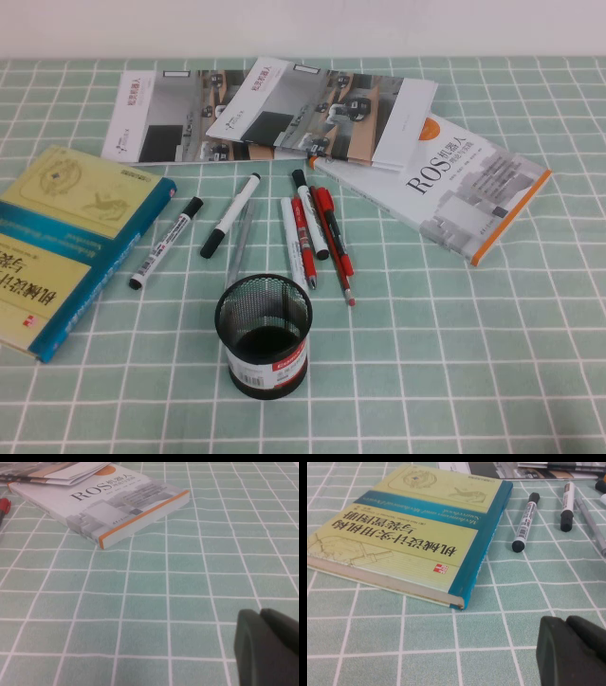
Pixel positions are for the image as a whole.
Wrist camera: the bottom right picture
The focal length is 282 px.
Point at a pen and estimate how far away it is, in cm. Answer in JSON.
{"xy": [525, 521], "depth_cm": 38.5}
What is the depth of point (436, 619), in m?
0.269
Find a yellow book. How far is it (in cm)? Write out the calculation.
Position in the image: (405, 532)
Endpoints: (346, 508), (488, 546)
Apparent span = √((488 − 346)² + (546 − 508)²) = 147 px
True span ≈ 18.9 cm
Distance from the camera = focal length × true span ÷ apparent span = 282 × 18.9 ÷ 147 = 36.3 cm
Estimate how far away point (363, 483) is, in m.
0.472
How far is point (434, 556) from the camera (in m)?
0.304
